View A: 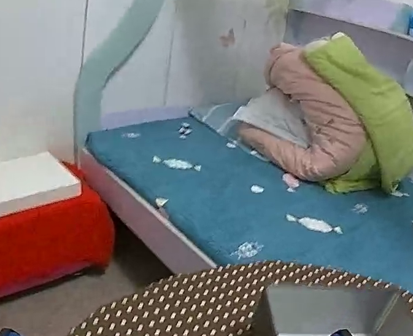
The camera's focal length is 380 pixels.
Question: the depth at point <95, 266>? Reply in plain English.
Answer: The depth is 1.35 metres.

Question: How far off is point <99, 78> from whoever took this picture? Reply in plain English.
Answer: Somewhere near 1.38 metres.

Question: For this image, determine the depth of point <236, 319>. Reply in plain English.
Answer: I'd say 0.34 metres.

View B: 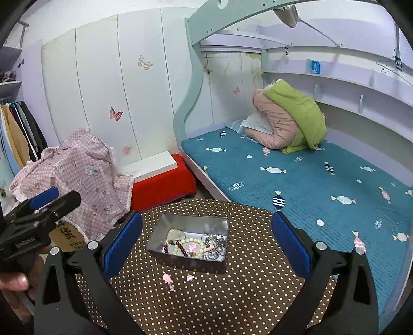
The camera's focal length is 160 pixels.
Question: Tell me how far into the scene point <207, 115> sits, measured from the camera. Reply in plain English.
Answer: Close to 1.53 metres.

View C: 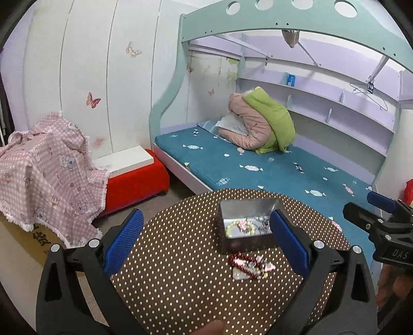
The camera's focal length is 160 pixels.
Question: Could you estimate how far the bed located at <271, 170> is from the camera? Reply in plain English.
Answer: About 1.09 metres.

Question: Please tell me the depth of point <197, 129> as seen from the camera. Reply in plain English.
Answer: It's roughly 1.64 metres from the lens.

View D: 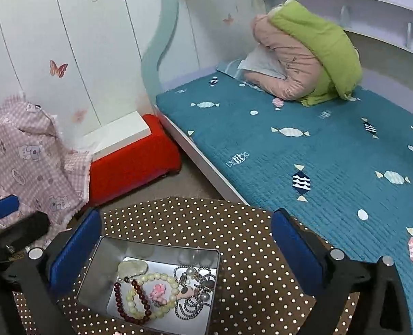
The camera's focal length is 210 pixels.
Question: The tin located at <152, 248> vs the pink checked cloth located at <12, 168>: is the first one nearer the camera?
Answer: Yes.

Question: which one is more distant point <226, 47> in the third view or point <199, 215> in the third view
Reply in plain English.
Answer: Point <226, 47> in the third view is deeper.

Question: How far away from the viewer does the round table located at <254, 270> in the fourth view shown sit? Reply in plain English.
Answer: Maybe 0.24 metres.

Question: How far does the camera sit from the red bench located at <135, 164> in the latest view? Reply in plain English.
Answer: Approximately 1.16 metres.

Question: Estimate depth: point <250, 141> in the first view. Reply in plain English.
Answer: Its depth is about 1.50 metres.

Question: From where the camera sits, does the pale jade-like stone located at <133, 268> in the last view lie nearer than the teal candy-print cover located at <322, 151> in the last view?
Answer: Yes.

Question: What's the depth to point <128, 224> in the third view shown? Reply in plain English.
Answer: Looks like 0.09 metres.

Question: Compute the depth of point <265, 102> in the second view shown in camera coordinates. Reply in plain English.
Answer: Point <265, 102> in the second view shown sits about 1.14 metres away.

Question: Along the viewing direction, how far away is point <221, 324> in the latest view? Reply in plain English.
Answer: The camera is 0.19 metres from point <221, 324> in the latest view.

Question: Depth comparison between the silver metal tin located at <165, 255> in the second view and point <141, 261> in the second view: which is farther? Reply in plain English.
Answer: point <141, 261> in the second view

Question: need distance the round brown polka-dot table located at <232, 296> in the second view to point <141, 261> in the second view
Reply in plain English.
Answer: Around 0.20 metres, point to point.

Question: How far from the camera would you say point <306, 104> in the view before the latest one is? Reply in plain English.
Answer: Somewhere near 1.27 metres.

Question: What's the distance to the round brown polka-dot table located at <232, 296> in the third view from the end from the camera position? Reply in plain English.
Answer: Somewhere near 0.21 metres.

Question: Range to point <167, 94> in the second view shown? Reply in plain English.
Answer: That's 1.28 metres.

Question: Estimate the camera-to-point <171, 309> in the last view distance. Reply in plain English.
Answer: 0.21 metres or so.

